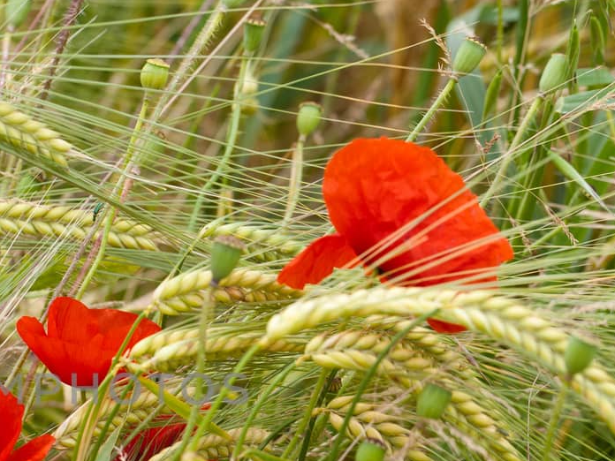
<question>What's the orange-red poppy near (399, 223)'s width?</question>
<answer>5.5 centimetres</answer>
